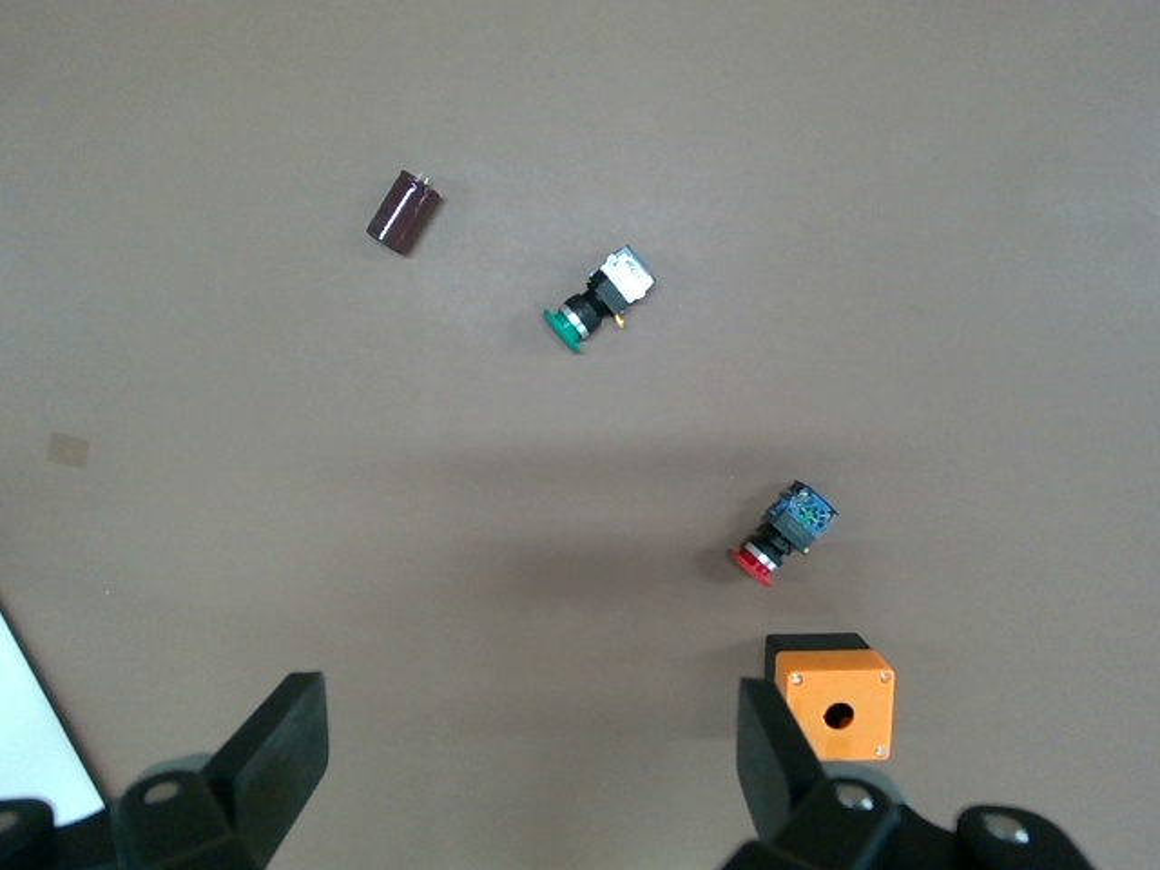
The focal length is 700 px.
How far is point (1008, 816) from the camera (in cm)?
9.7
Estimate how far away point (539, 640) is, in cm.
55.9
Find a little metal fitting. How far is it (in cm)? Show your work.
Location: (618, 285)
Opposite edges: (562, 338), (644, 267)
Size in the image = √((644 − 562)² + (338 − 267)²) = 108 px
Actual size ≈ 7.6 cm
Depth = focal length × actual size / size in the image = 700 × 7.6 / 108 = 49.3 cm
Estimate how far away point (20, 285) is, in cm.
51.7
